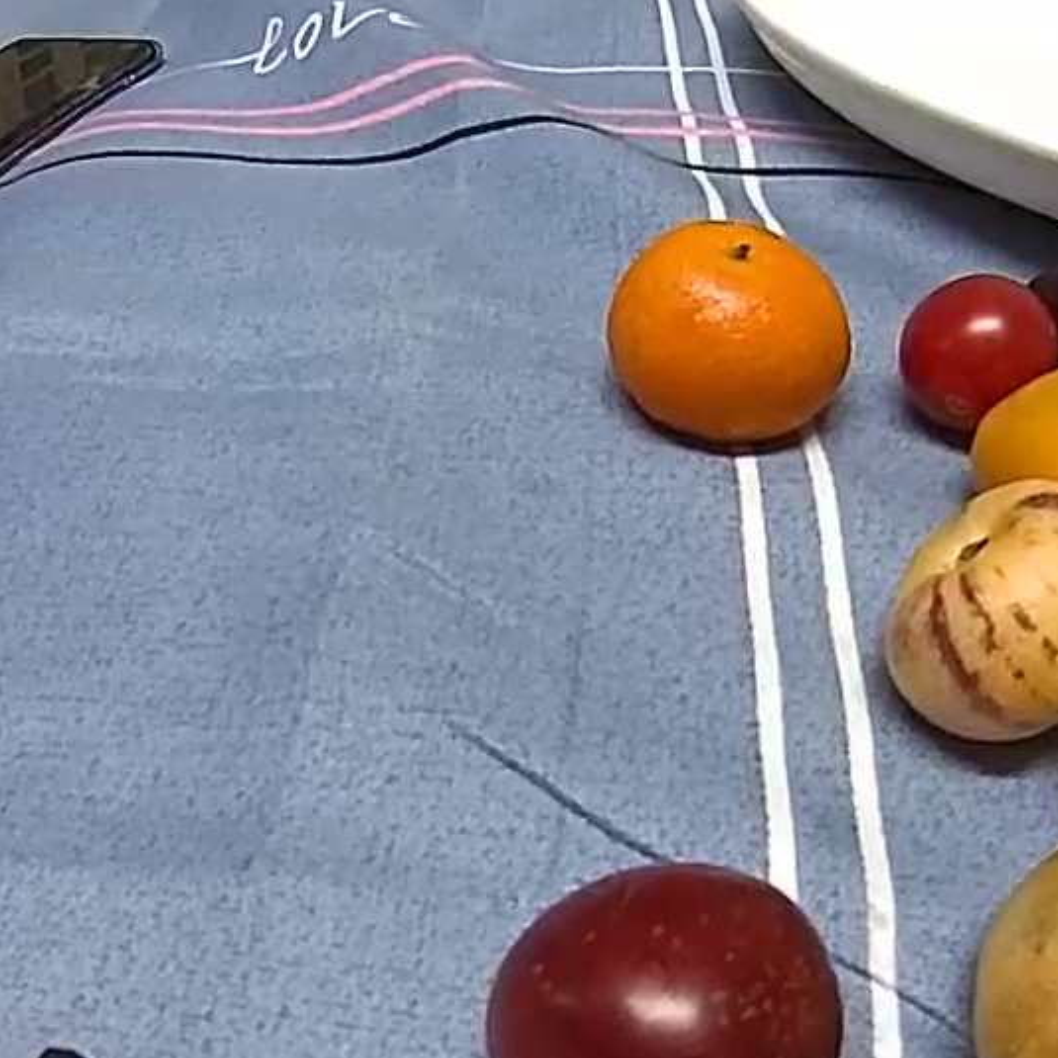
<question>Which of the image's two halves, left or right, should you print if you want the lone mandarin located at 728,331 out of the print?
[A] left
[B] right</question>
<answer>[A] left</answer>
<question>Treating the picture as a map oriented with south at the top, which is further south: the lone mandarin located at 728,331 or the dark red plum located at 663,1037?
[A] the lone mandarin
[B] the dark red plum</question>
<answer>[A] the lone mandarin</answer>
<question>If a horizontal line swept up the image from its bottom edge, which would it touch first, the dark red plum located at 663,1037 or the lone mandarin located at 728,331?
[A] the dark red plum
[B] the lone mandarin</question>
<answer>[A] the dark red plum</answer>
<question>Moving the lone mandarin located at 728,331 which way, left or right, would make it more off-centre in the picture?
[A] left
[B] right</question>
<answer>[B] right</answer>
